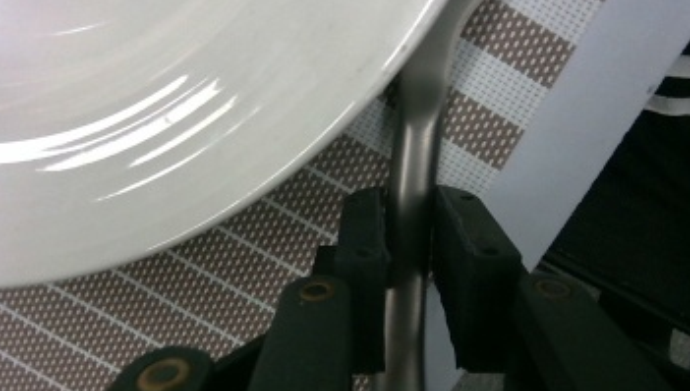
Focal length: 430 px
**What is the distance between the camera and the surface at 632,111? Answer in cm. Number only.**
9.7

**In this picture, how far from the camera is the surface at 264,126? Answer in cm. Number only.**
7.8

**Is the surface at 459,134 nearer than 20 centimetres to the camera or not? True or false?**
True.

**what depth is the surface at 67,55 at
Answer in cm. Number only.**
10.1

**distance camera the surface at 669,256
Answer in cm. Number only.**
22.0

